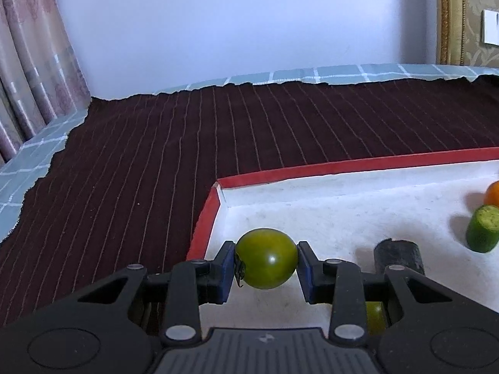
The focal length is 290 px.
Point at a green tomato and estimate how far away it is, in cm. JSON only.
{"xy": [267, 253], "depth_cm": 13.1}
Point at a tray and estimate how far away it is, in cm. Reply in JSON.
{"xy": [344, 207], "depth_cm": 24.7}
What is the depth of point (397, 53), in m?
0.703
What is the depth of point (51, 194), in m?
0.341
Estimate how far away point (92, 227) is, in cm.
27.6
